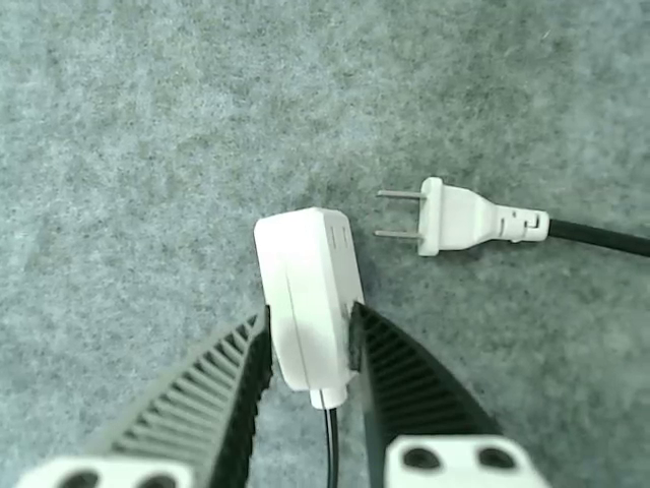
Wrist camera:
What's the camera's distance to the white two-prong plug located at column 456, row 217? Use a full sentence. The camera's distance to the white two-prong plug located at column 456, row 217 comes out to 139 mm.
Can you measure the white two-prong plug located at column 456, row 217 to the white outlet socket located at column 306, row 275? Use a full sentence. The direct distance between the white two-prong plug located at column 456, row 217 and the white outlet socket located at column 306, row 275 works out to 50 mm.
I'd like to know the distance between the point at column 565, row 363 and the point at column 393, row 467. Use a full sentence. The point at column 565, row 363 and the point at column 393, row 467 sit about 100 mm from each other.
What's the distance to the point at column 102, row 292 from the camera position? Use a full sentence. Measured from the camera, the point at column 102, row 292 is 156 mm away.
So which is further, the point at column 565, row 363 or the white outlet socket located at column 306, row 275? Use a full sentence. Between the point at column 565, row 363 and the white outlet socket located at column 306, row 275, the object deeper in the scene is the point at column 565, row 363.
